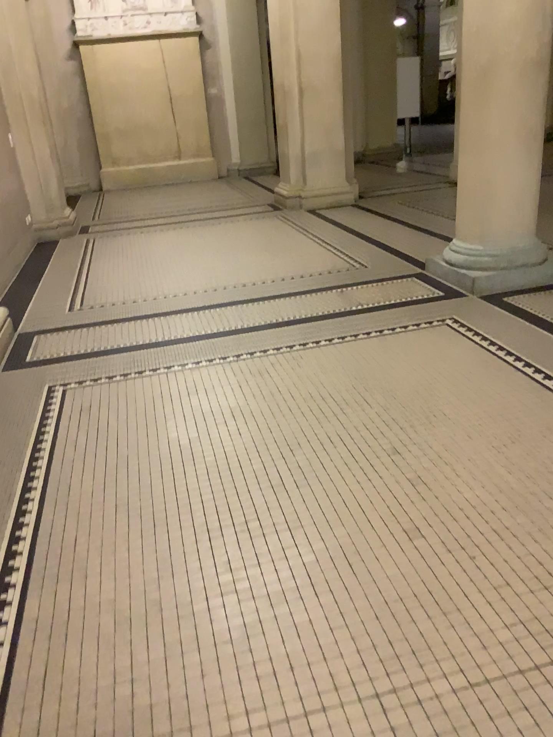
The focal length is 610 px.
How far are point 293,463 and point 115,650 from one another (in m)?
1.01

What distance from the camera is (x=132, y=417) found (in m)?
2.96

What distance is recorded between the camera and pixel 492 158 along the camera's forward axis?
13.2ft

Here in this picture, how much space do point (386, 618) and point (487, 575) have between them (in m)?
0.35

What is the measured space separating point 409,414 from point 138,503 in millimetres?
1229

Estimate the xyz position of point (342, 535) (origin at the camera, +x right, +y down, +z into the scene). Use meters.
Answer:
(0.22, 0.57, 2.01)

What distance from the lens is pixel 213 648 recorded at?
1641mm

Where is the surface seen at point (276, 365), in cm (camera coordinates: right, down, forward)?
(1, 3, 339)

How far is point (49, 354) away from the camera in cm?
384

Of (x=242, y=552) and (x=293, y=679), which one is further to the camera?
(x=242, y=552)

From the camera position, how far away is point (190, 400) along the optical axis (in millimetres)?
3098

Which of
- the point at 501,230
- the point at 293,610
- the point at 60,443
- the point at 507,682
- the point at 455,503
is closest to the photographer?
the point at 507,682

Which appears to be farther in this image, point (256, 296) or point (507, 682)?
point (256, 296)

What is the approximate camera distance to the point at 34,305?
15.5 feet

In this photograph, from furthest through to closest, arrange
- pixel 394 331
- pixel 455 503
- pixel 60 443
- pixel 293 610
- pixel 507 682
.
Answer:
1. pixel 394 331
2. pixel 60 443
3. pixel 455 503
4. pixel 293 610
5. pixel 507 682

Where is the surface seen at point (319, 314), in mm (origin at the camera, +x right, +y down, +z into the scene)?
(297, -311, 4094)

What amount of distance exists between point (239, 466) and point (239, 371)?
3.23 feet

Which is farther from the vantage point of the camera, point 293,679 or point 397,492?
point 397,492

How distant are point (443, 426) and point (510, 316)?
1416 mm

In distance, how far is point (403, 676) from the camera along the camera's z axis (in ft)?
4.95

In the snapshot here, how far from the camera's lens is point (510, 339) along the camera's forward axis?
339cm

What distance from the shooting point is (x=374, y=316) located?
3.93 m

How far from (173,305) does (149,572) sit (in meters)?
2.78
